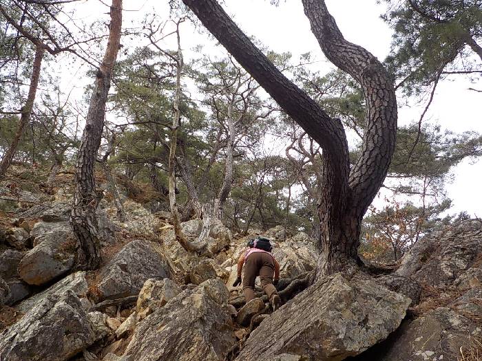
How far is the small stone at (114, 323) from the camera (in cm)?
378.1
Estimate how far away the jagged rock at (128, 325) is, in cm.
357.2
